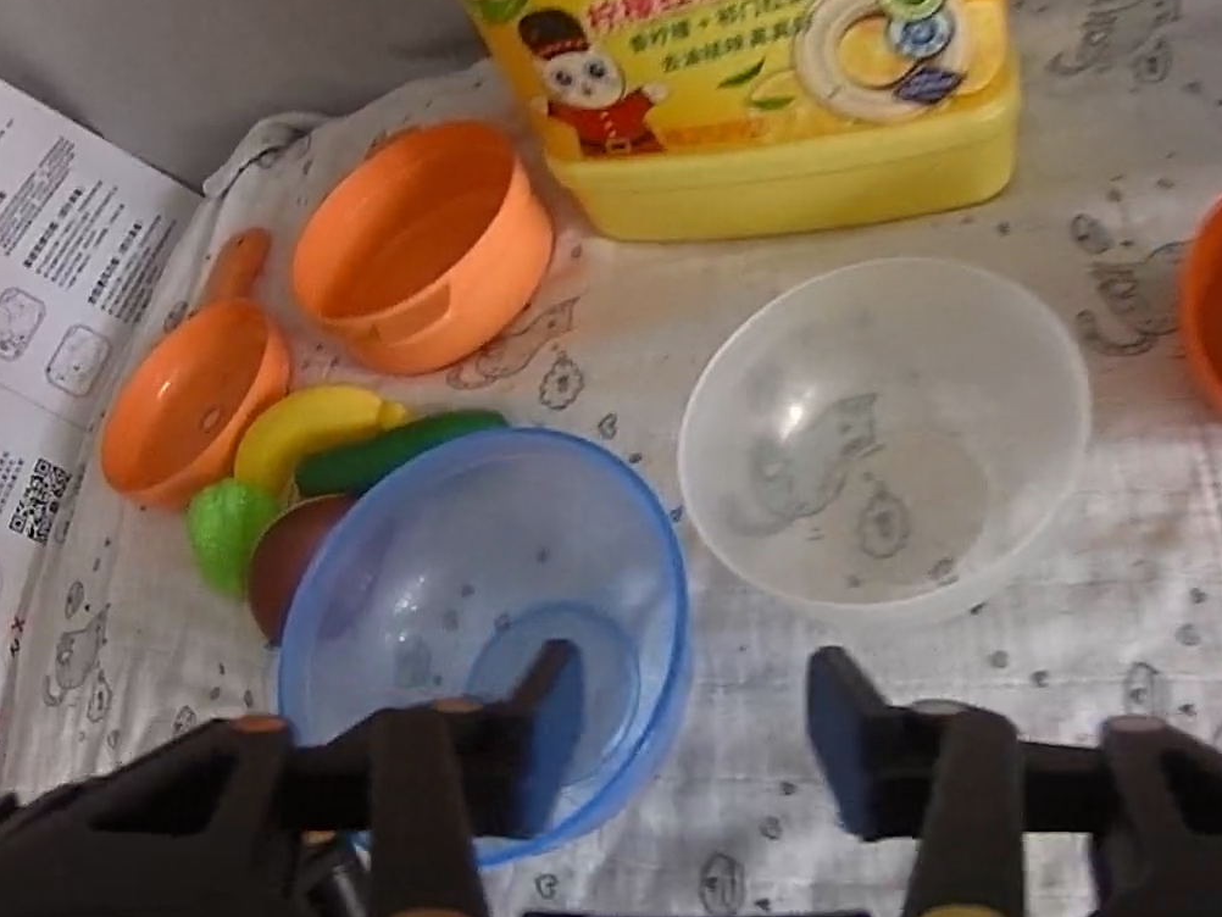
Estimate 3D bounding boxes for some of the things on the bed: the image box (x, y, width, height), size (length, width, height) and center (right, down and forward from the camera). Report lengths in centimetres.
clear plastic bowl: [679, 259, 413, 368], [8.7, 8.1, 3.4], [6.6, -0.4, 20.7] cm

